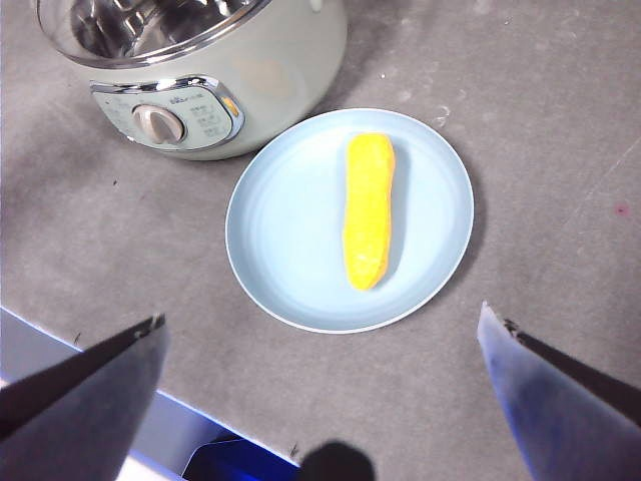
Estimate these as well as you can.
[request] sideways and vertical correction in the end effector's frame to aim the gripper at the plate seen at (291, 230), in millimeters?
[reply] 30 mm left and 60 mm down
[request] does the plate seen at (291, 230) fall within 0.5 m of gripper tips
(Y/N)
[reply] Y
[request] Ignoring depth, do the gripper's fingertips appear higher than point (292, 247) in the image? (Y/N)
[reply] N
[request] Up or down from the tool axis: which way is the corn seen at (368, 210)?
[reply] down
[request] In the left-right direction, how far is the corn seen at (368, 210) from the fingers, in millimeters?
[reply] 31 mm right
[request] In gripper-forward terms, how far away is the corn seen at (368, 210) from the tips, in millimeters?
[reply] about 210 mm
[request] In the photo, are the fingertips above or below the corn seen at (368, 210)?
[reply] below
